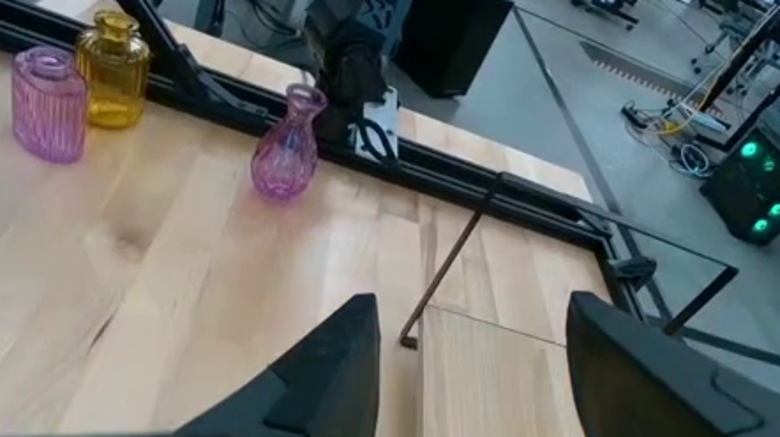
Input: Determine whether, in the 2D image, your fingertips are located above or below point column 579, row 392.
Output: above
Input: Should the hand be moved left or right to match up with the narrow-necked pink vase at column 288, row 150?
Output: left
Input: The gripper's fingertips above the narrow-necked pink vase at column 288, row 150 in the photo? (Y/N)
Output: N
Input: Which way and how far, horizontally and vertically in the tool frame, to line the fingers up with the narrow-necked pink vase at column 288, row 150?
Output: left: 126 millimeters / down: 62 millimeters
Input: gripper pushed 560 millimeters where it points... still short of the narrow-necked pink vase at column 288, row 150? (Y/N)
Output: N
